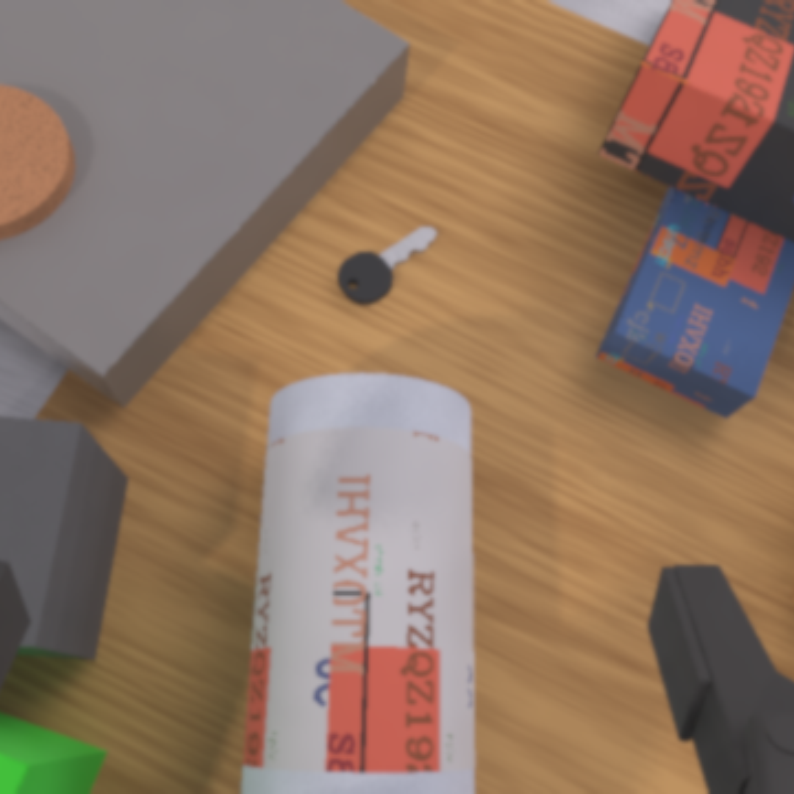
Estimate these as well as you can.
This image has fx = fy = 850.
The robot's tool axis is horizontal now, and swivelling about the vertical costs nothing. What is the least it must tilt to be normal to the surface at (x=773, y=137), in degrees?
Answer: 14°
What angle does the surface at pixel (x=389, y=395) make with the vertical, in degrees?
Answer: 83°
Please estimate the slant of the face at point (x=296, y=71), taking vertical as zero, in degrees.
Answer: 90°
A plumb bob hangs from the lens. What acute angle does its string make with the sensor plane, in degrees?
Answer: 69°
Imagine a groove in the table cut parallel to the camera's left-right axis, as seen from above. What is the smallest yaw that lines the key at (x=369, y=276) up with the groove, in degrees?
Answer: 39°
